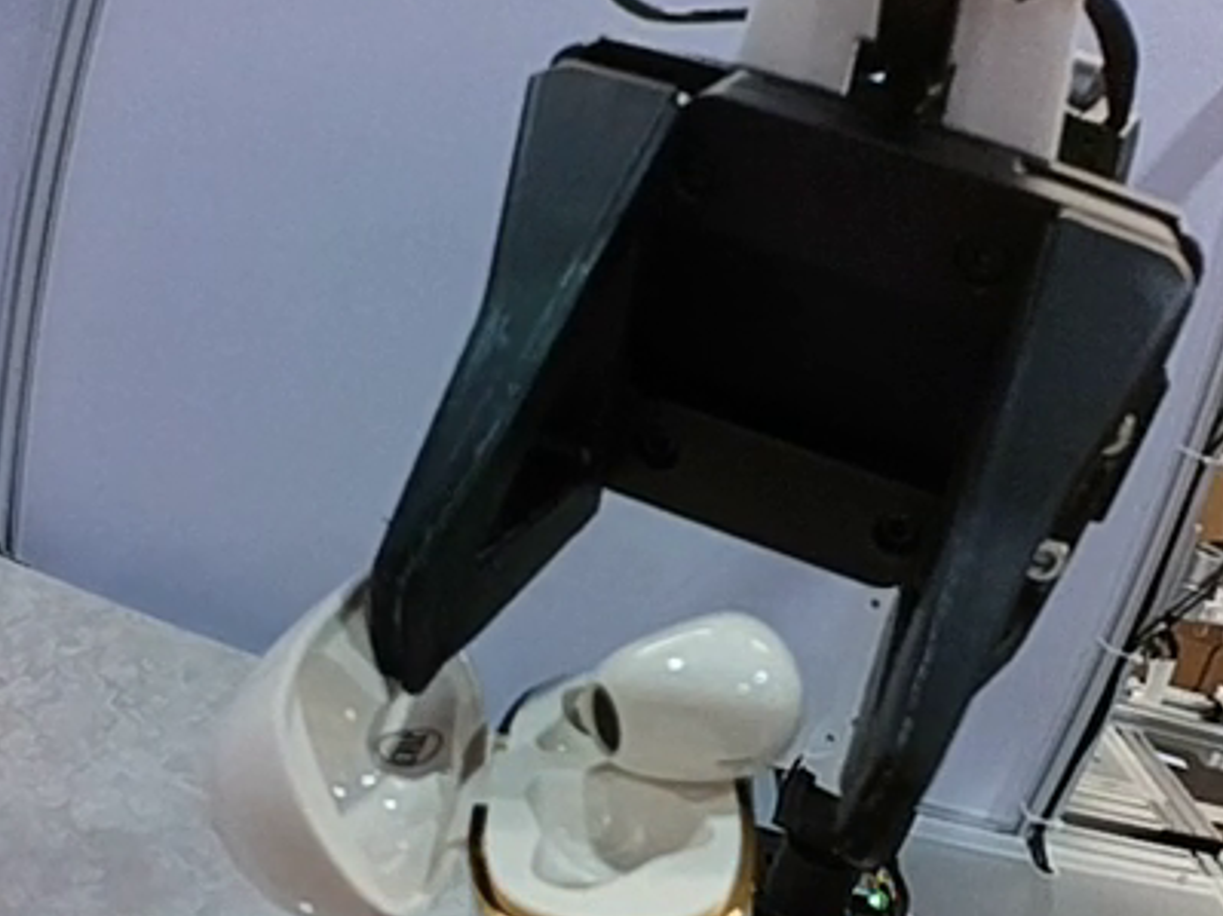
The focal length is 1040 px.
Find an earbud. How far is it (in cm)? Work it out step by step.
Location: (700, 703)
Edges: (595, 740), (798, 672)
Apparent size = √((798 - 595)² + (740 - 672)²) = 214 px
Actual size ≈ 1.8 cm
Depth = focal length × actual size / apparent size = 1040 × 1.8 / 214 = 8.7 cm
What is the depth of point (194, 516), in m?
0.895
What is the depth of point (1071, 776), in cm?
83.9
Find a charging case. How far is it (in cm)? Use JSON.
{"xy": [550, 816], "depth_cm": 7.7}
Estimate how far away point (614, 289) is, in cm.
13.3
